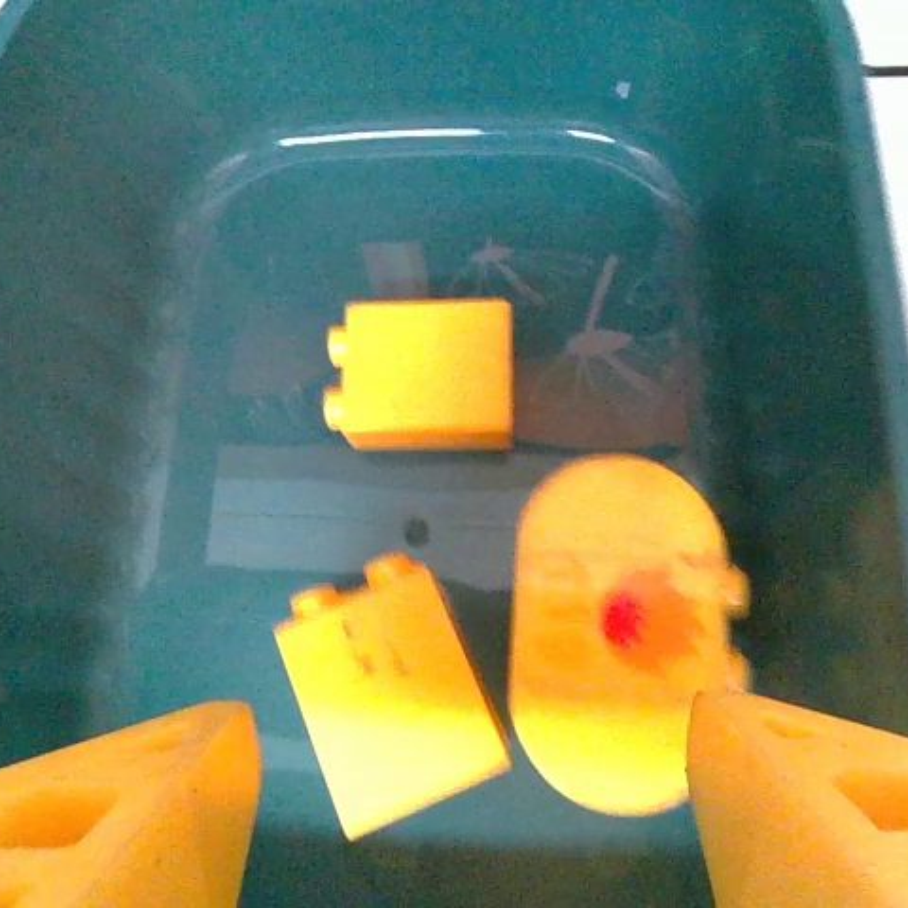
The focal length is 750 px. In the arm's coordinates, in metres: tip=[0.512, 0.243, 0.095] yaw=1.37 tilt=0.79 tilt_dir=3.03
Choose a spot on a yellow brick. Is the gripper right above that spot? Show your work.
Yellow brick: pixel (426, 367)
Going straight down, the gripper lands at: (491, 730)
Offset right in the image: about -0.013 m
Offset up in the image: about 0.077 m
Image right, in the arm's axes = (cos(yaw), sin(yaw)) = (cos(1.37), sin(1.37)) = (0.199, 0.980)
Image up, in the arm's axes = (-sin(yaw), cos(yaw)) = (-0.980, 0.199)
Move = offset right * image right + offset up * image up = -0.013 * (0.199, 0.980) + 0.077 * (-0.980, 0.199) = (-0.078, 0.003) m
Goal = tip + move = (0.512, 0.243) + (-0.078, 0.003) = (0.434, 0.246) m
Distance to move = sqrt((-0.078)^2 + 0.003^2) = 0.078 m
Lined up (within 0.02 m)? 0.078 >= 0.02, so no
